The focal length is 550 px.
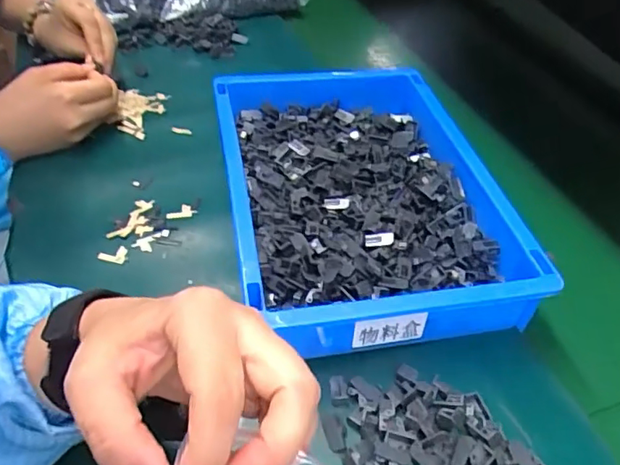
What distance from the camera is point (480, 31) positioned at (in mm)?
1006

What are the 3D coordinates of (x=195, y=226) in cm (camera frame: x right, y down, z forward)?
(-10.2, -0.5, 49.3)

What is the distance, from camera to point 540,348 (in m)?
0.402

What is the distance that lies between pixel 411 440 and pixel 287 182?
0.233 meters

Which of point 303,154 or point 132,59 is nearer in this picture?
point 303,154

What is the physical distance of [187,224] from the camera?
0.494m

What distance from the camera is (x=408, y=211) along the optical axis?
45.1 centimetres

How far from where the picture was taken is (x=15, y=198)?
51.7cm

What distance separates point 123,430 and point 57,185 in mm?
389

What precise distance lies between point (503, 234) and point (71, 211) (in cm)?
37.3

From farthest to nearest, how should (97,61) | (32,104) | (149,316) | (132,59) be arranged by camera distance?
(132,59) > (97,61) > (32,104) > (149,316)

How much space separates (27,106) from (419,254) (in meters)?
0.414

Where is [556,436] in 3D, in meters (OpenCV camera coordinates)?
(0.155, 0.128, 0.344)

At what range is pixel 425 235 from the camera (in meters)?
0.420

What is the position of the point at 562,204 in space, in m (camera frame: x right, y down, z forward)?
(0.261, -0.029, 0.566)

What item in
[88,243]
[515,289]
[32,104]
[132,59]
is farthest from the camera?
[132,59]

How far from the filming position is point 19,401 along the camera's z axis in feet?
0.905

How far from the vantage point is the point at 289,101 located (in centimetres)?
56.2

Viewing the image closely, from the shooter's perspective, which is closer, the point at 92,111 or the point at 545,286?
the point at 545,286

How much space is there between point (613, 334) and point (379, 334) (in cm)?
19.3

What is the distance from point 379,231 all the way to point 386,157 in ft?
0.397

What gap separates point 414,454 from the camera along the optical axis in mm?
329

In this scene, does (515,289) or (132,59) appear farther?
(132,59)
